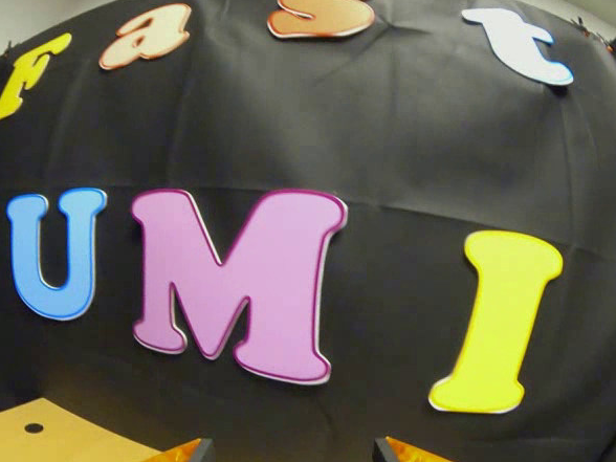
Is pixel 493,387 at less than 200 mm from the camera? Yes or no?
No

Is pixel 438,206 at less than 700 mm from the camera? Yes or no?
Yes

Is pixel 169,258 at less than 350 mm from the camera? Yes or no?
No

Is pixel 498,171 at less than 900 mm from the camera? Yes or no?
Yes

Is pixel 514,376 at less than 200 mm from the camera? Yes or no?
No

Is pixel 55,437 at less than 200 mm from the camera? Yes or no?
No

